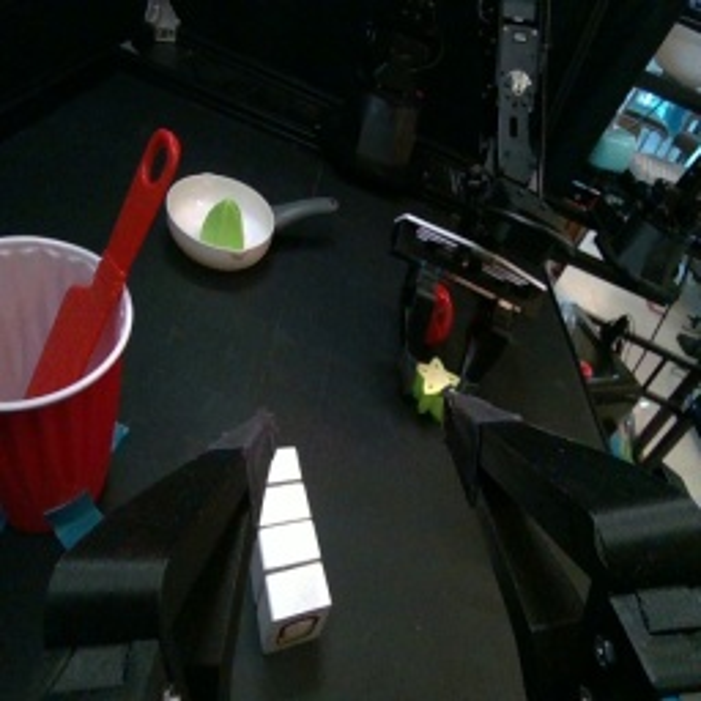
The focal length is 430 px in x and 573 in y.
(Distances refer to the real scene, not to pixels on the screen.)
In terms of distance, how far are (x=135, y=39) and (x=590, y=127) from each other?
843 millimetres

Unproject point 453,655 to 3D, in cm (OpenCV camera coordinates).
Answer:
(7.1, 15.9, 29.8)

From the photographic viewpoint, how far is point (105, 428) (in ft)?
0.799

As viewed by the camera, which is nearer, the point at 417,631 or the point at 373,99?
the point at 417,631

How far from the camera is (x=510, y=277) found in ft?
1.206

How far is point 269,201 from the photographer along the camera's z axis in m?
0.583

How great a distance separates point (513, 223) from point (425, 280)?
80 millimetres

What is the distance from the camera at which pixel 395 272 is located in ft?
1.853

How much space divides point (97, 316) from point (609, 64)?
2.945 ft

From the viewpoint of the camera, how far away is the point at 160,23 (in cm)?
76.9

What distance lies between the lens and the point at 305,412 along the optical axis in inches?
15.22

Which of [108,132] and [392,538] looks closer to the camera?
[392,538]

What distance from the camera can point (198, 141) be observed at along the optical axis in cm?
61.6

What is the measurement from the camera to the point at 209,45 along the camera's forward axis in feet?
2.722

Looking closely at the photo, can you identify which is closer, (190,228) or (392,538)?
(392,538)

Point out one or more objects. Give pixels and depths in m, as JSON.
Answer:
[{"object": "white bowl", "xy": [228, 223], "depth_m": 0.466}]

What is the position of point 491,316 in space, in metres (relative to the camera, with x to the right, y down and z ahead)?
(0.126, -0.025, 0.386)

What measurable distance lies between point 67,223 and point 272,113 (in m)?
0.398
